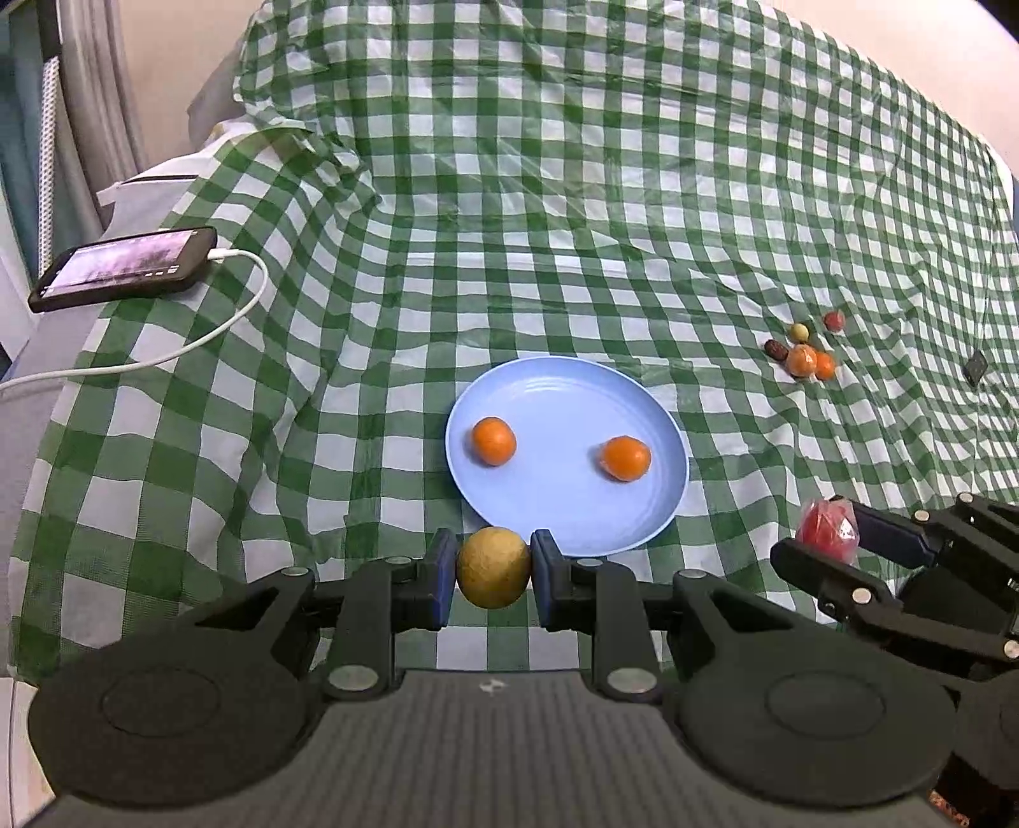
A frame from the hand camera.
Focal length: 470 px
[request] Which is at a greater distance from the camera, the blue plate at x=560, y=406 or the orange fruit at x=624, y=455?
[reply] blue plate
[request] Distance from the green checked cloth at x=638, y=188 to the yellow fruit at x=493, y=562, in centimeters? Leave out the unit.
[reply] 66.0
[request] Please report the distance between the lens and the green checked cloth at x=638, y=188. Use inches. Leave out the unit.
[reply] 24.2
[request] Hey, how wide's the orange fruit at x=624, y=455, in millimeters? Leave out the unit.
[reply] 42
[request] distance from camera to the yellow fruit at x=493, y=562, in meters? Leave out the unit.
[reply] 0.125
